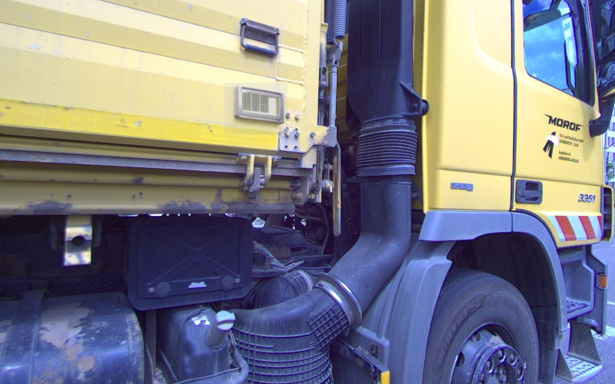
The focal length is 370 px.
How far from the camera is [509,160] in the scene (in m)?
1.92

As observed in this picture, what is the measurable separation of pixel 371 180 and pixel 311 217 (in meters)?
1.03

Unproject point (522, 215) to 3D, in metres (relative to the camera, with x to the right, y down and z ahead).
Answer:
(1.07, 0.11, 1.90)

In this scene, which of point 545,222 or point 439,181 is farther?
point 545,222

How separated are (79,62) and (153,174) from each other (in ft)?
1.53

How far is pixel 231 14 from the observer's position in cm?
112

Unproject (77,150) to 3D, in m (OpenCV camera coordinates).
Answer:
(-0.73, -0.13, 1.16)

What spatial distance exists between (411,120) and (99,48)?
3.94 ft

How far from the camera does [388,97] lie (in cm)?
168

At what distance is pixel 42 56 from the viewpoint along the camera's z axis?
107 centimetres

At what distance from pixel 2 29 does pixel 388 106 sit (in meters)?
1.41

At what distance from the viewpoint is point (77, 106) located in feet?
3.74

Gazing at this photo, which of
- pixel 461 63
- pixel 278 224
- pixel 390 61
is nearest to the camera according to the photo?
pixel 461 63

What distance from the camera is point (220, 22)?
3.53ft

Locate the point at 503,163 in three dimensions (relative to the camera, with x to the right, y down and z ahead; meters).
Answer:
(0.92, -0.13, 1.78)

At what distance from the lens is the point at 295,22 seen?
1.15 meters

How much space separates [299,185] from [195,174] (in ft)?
5.32

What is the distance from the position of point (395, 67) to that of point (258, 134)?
2.25ft

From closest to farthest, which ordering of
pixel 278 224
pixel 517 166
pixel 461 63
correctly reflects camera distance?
1. pixel 461 63
2. pixel 517 166
3. pixel 278 224

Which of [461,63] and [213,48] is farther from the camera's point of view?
[461,63]

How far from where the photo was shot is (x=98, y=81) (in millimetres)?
1191

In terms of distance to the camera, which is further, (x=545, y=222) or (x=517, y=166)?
(x=545, y=222)

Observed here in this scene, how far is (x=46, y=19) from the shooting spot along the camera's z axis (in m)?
1.09
